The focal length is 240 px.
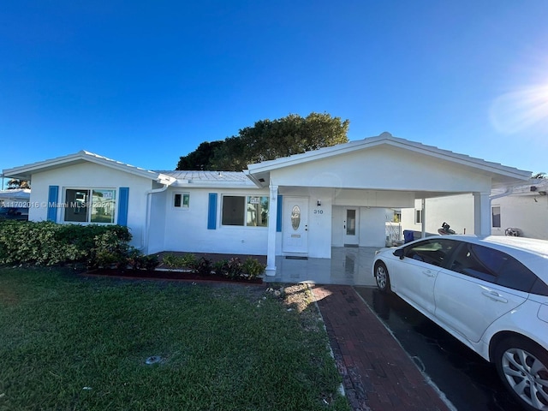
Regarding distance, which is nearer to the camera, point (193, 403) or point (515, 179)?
point (193, 403)

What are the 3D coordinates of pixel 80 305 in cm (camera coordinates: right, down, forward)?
(-344, 177, 427)

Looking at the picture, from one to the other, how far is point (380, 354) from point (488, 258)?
71.8 inches

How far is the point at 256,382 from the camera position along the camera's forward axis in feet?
7.97

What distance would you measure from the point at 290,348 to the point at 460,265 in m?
2.58

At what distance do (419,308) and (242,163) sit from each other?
59.4 feet

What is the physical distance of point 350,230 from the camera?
13.8 meters

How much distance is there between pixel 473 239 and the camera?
3.49 meters

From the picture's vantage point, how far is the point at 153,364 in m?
2.71

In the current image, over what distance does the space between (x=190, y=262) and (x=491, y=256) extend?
19.5 ft

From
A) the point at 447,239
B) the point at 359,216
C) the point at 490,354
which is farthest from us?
the point at 359,216

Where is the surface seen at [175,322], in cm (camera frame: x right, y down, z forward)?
(-154, 182, 373)

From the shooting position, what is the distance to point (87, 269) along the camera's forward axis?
21.6 feet

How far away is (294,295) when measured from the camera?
521 cm

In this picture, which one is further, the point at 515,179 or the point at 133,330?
the point at 515,179

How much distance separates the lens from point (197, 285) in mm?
5652

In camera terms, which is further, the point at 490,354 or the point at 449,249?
the point at 449,249

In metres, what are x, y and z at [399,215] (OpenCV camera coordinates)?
(11.45, 0.90, 21.95)

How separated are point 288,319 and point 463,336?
2.36 metres

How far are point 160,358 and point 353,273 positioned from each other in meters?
5.86

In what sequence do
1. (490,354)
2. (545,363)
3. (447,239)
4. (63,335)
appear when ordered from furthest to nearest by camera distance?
(447,239)
(63,335)
(490,354)
(545,363)

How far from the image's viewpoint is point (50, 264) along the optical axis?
6.82 metres

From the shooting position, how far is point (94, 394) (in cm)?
221
